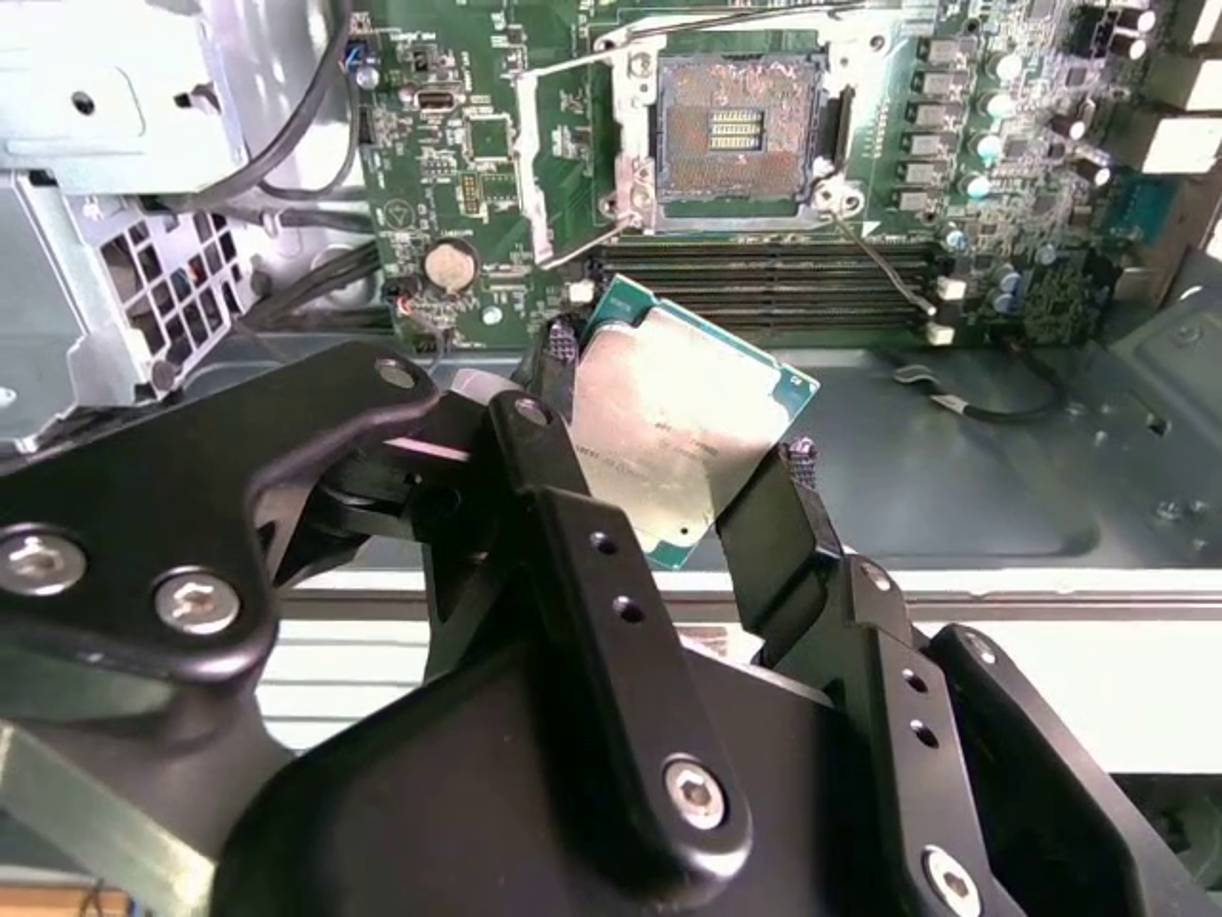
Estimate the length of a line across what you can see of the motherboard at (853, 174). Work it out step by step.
Actual size ≈ 30.4 cm
Opposite edges: (367, 174), (1192, 174)
Apparent size = 1192 − 367 = 825 px
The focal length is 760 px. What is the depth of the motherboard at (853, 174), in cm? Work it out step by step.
Depth = focal length × actual size / apparent size = 760 × 30.4 / 825 = 28.0 cm
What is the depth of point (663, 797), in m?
0.061
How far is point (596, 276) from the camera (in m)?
0.304
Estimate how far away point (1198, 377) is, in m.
0.242
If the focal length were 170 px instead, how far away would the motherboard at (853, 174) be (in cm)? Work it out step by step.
Depth = focal length × actual size / apparent size = 170 × 30.4 / 825 = 6.3 cm
